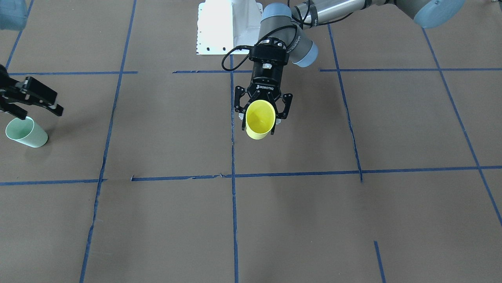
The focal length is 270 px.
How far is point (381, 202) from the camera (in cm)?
81.8
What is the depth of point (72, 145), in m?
0.851
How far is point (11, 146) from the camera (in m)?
0.842
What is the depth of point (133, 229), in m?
0.756
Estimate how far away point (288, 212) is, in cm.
79.5
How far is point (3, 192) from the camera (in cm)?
78.1
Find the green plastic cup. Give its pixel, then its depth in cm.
(30, 134), 78.6 cm
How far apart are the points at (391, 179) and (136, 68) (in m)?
0.946
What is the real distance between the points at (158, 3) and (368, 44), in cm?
87.0
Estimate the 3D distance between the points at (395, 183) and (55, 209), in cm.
101.8
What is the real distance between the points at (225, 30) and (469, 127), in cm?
93.7
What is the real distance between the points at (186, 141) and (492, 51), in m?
1.271
